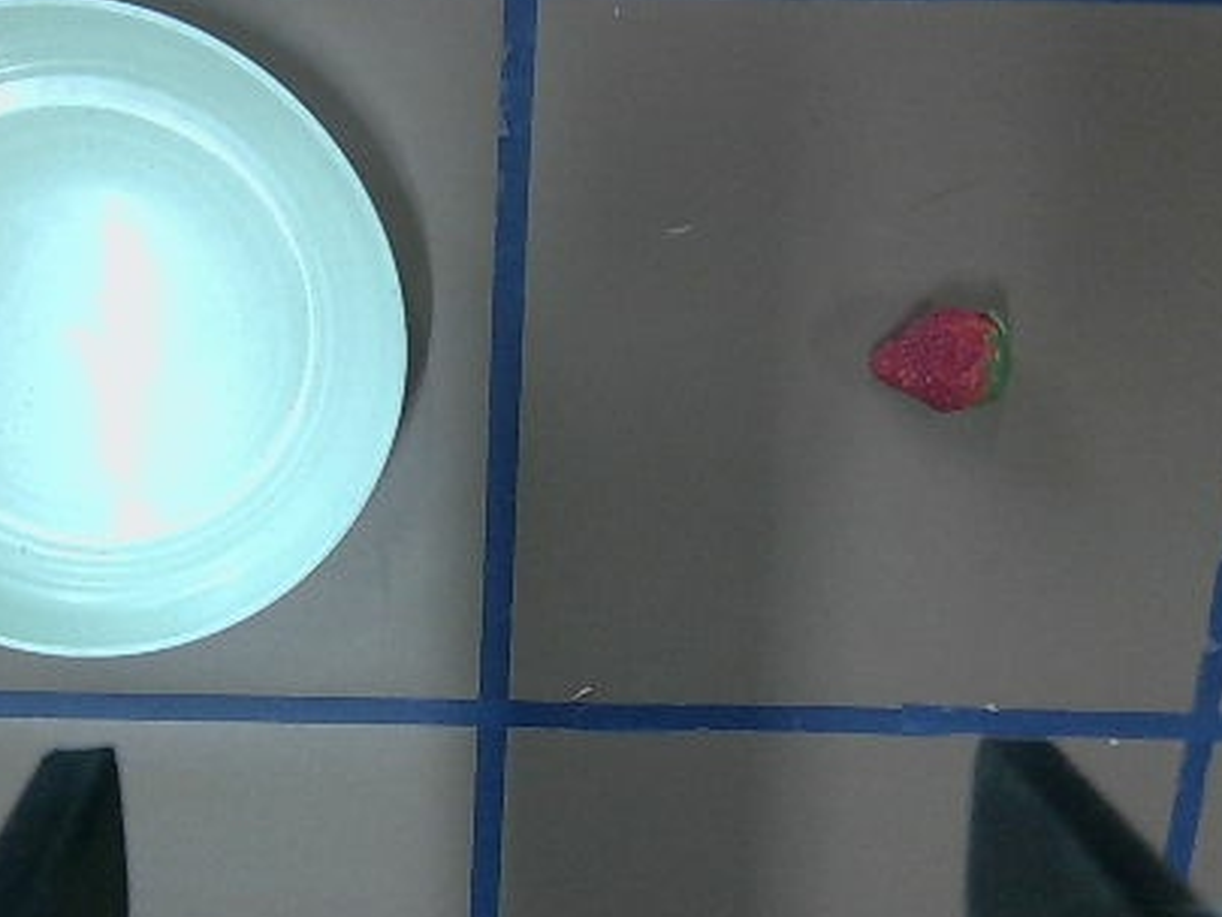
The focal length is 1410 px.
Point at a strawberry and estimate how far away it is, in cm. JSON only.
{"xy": [945, 357], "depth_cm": 41.2}
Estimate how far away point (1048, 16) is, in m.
0.411
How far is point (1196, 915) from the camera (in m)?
0.109
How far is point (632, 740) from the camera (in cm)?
47.3
